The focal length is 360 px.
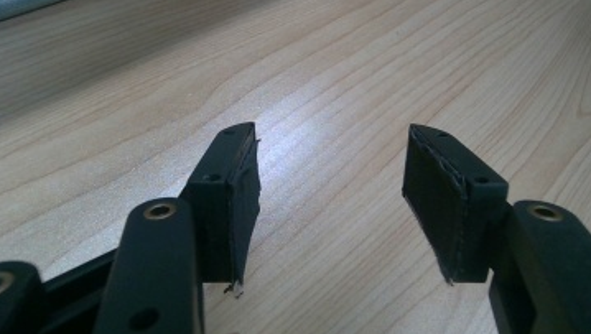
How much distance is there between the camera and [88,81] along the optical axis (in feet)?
0.480

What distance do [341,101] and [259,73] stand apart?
41 mm

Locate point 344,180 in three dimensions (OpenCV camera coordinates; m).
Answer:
(0.021, 0.006, 0.154)

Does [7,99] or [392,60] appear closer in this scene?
[7,99]

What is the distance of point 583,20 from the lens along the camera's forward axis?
250 mm

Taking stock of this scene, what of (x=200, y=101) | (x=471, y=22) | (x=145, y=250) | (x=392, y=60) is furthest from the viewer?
(x=471, y=22)

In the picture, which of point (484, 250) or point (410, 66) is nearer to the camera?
point (484, 250)

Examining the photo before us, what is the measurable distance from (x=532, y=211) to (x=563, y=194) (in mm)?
141

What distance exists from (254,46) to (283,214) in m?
0.084

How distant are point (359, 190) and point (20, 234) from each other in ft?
0.402

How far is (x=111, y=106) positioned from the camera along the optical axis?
0.144 m

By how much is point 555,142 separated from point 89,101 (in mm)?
232

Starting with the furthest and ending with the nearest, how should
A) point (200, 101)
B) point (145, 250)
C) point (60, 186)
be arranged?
point (200, 101)
point (60, 186)
point (145, 250)

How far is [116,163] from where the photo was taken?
13.6cm

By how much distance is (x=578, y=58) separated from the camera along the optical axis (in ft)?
0.752

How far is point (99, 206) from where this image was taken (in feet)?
0.422

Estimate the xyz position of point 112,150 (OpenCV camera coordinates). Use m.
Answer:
(-0.069, -0.006, 0.138)

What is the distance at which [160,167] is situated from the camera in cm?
13.9

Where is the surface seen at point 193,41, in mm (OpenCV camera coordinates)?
(-47, -58, 166)

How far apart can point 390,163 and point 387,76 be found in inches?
2.00

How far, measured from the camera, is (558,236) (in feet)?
0.205

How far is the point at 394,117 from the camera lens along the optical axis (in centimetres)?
17.3
